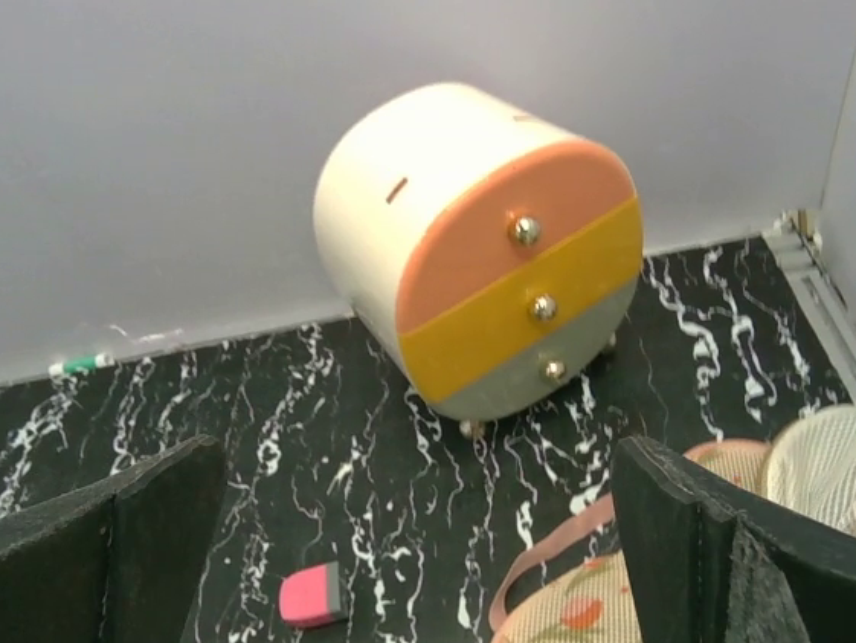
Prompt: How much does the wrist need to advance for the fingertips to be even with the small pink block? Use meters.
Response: 0.117

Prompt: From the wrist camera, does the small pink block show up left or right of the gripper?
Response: left

